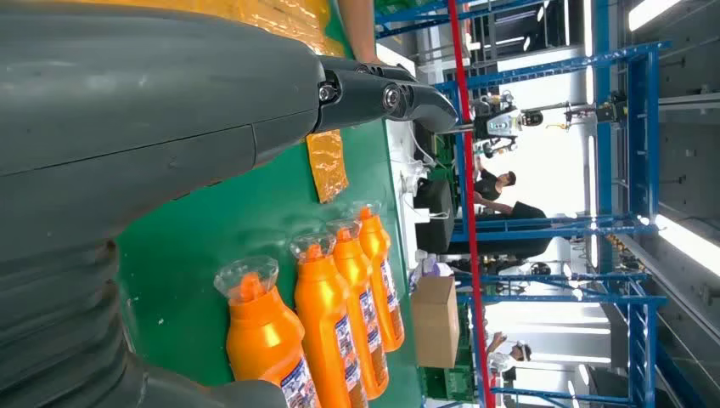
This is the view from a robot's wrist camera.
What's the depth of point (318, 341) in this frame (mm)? I'd estimate 480 mm.
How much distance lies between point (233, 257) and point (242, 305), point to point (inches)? approx 2.5 in
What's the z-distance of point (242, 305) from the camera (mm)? Roughly 362 mm from the viewpoint.
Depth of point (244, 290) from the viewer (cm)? It's 36.2 cm away.
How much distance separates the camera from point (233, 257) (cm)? Point (233, 257) sits about 40.4 cm away.
